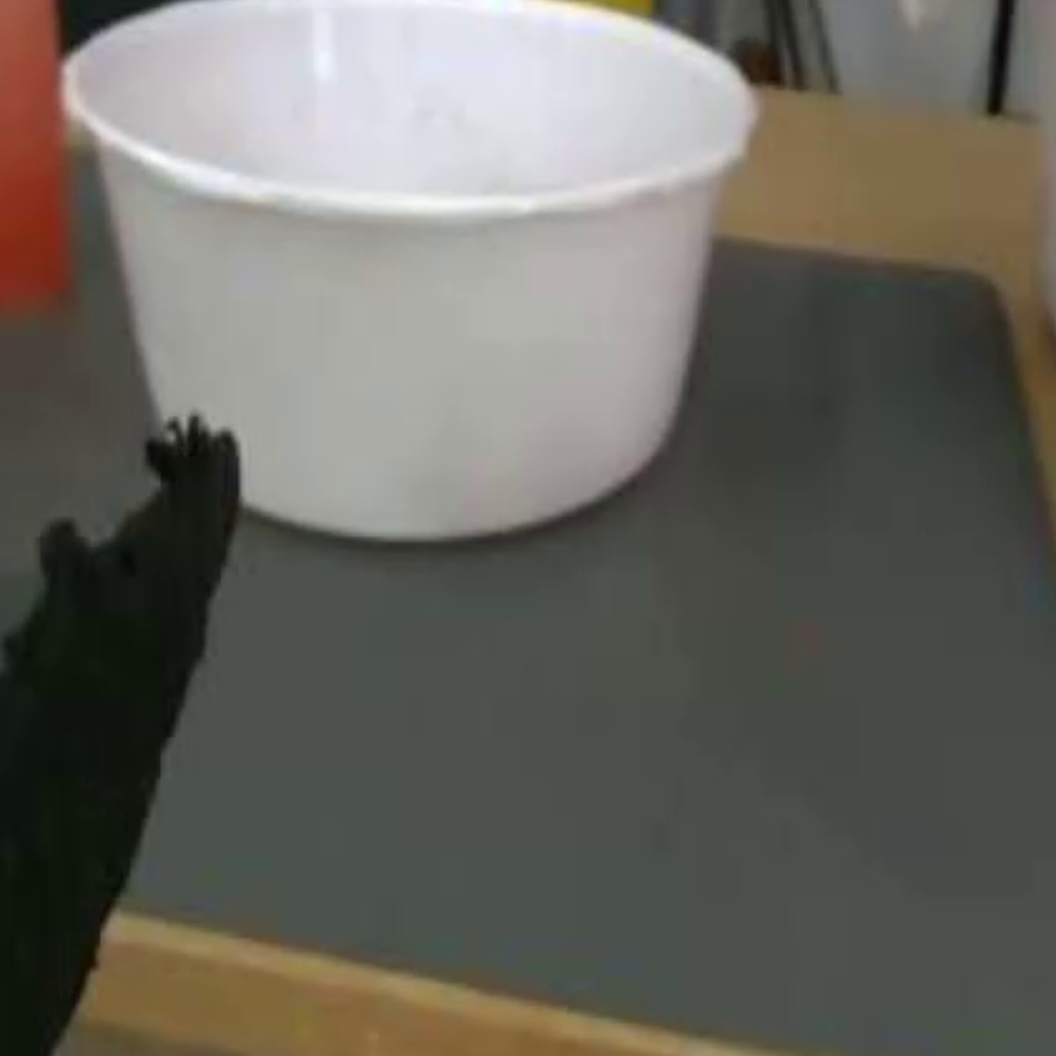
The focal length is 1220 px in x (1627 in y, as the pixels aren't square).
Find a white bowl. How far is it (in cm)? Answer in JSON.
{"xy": [412, 216], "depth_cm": 32.2}
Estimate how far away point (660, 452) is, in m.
0.446
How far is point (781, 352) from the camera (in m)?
0.516
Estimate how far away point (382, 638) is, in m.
0.354
